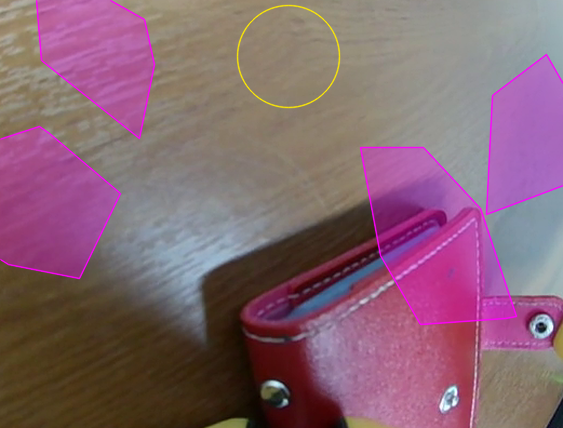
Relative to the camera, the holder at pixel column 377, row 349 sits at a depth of 0.09 m.
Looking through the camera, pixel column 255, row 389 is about 0.09 m away.
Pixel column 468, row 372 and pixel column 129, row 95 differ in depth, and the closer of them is pixel column 129, row 95.
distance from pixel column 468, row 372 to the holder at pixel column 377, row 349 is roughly 0.05 m
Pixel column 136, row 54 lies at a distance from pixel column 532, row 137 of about 0.17 m.
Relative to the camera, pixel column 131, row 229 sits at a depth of 0.07 m.
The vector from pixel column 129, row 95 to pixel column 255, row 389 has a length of 0.06 m.
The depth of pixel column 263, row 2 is 0.08 m.
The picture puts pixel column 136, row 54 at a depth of 0.07 m.
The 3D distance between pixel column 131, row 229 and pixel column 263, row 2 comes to 0.05 m.
